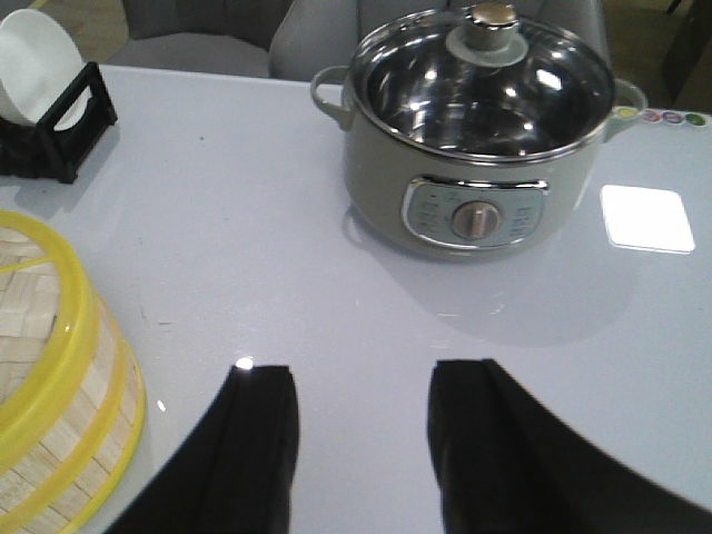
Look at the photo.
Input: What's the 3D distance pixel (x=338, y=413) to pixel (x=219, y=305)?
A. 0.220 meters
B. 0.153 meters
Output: B.
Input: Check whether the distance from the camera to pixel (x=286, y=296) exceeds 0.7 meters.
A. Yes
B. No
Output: B.
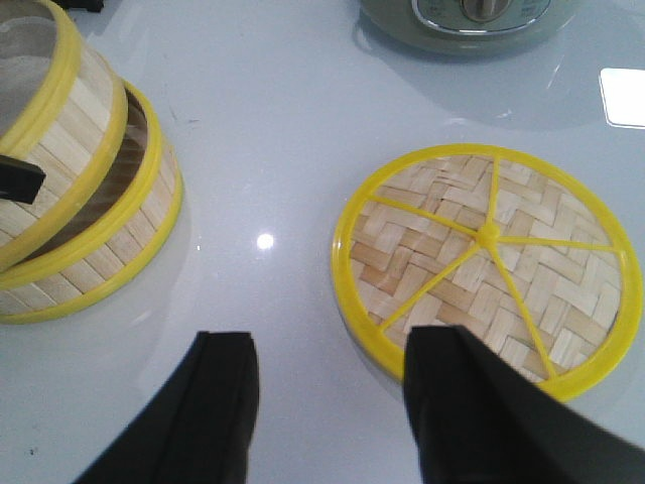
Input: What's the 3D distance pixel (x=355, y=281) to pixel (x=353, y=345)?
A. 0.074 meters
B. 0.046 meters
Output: B.
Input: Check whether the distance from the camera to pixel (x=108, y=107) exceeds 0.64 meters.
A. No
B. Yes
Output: A.
